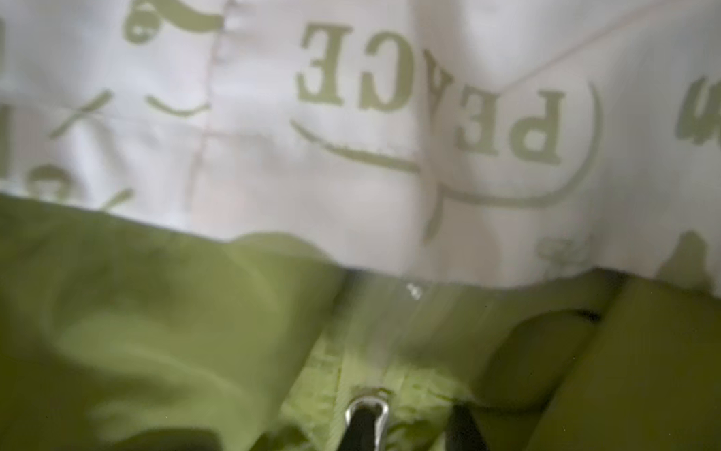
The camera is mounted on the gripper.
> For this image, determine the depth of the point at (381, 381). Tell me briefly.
I'd estimate 117 millimetres.
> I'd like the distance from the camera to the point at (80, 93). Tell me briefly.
Looks like 86 millimetres.
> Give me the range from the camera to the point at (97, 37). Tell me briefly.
I'd say 85 millimetres.
